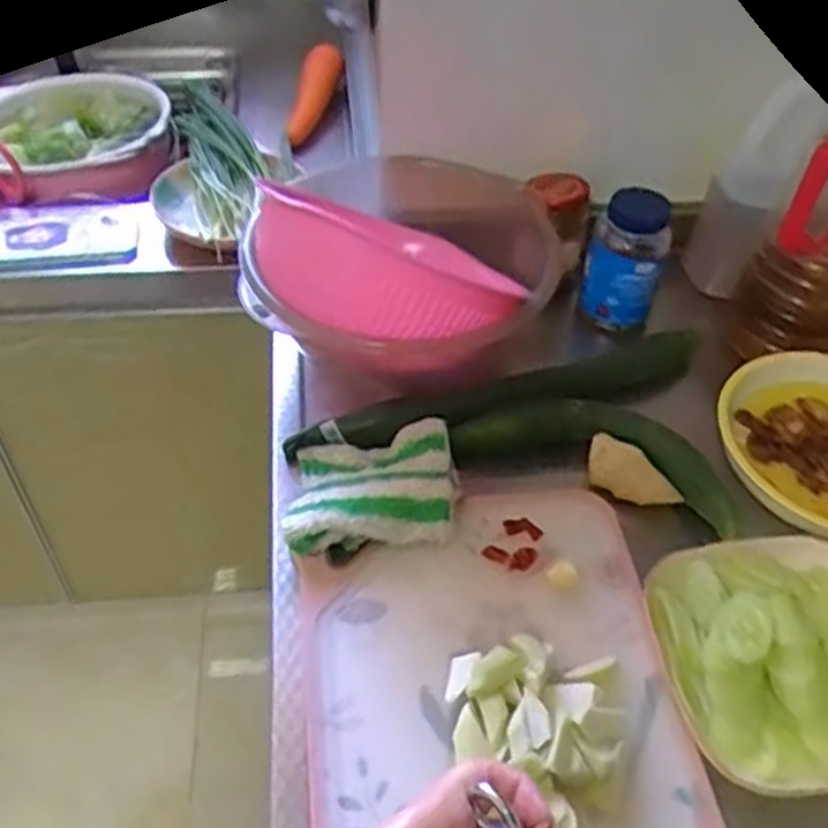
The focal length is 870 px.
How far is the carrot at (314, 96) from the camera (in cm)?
106.5
